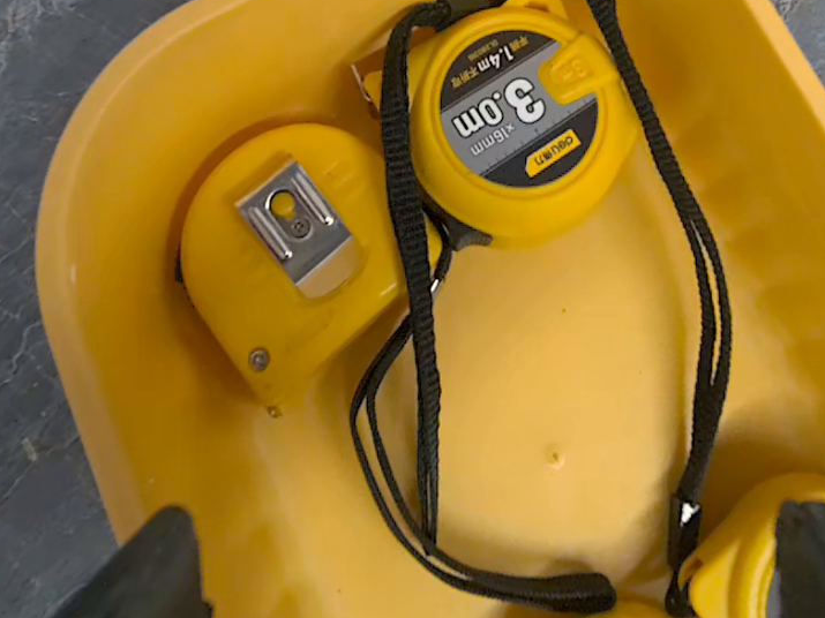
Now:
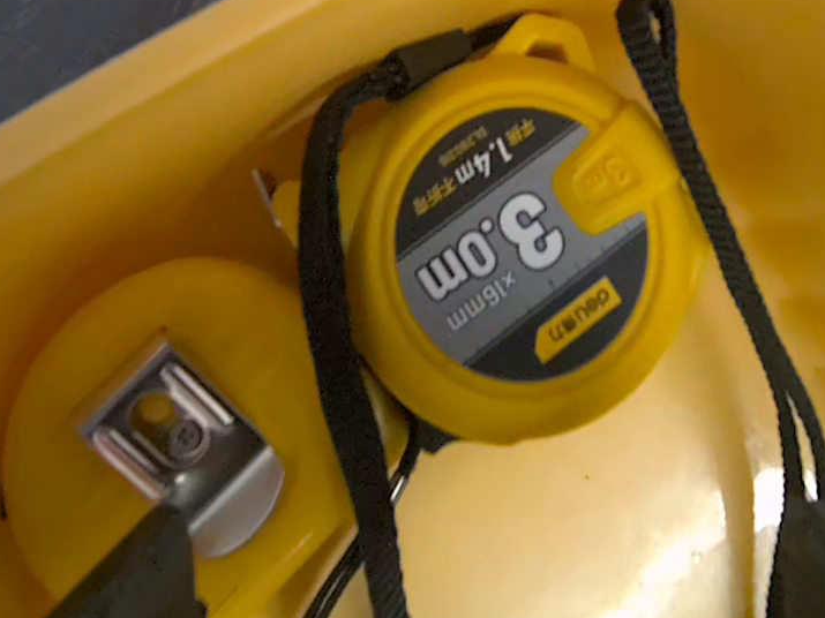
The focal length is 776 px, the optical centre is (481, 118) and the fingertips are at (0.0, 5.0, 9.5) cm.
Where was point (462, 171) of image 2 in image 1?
[482, 63]
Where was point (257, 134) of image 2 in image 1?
[356, 47]
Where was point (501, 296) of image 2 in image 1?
[505, 137]
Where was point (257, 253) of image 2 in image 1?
[349, 128]
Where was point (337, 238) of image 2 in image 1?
[405, 91]
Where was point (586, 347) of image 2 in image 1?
[558, 170]
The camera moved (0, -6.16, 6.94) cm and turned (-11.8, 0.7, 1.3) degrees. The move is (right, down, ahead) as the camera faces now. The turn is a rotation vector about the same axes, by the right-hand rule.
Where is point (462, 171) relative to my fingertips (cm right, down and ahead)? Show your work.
Same point in image 1: (482, 63)
Lens distortion: small
With the camera's turn undone = (482, 63) rotated by (11.8, -0.7, -1.3) degrees = (469, -102)
Shift in y = -102 - 171 = -273 px
Pixels from centre = -102 - 118 = -220 px
Depth = (focal length · move down - pixels from centre · move ahead) / shift = (776 · (-6.16) - (-220) · 6.94) / (-273) = (-4780.16 - (-1526.8)) / (-273) = -3253.36 / (-273) = 11.9 cm
Right of the camera = (x - centre x) · depth / focal length = (462 - 481) · 11.9 / 776 = -0.3 cm
Down from the camera = (y - centre y) · depth / focal length = (171 - 118) · 11.9 / 776 = 0.8 cm
From the fingertips = (right, down, depth) - fingertips = (-0.3, 0.8, 11.9) - (0.0, 5.0, 9.5) = (-0.3, -4.2, 2.4) cm
Between the fingers? no
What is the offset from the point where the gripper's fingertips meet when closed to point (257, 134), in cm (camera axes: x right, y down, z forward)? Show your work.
Same point in image 1: (356, 47)
Lens distortion: small
With the camera's turn undone = (356, 47) rotated by (11.8, -0.7, -1.3) degrees = (337, -117)
Shift in y = -117 - 134 = -251 px
Pixels from centre = -117 - 118 = -235 px
Depth = (focal length · move down - pixels from centre · move ahead) / shift = (776 · (-6.16) - (-235) · 6.94) / (-251) = (-4780.16 - (-1630.9)) / (-251) = -3149.26 / (-251) = 12.5 cm
Right of the camera = (x - centre x) · depth / focal length = (257 - 481) · 12.5 / 776 = -3.6 cm
Down from the camera = (y - centre y) · depth / focal length = (134 - 118) · 12.5 / 776 = 0.3 cm
From the fingertips = (right, down, depth) - fingertips = (-3.6, 0.3, 12.5) - (0.0, 5.0, 9.5) = (-3.6, -4.7, 3.0) cm
Between the fingers? no
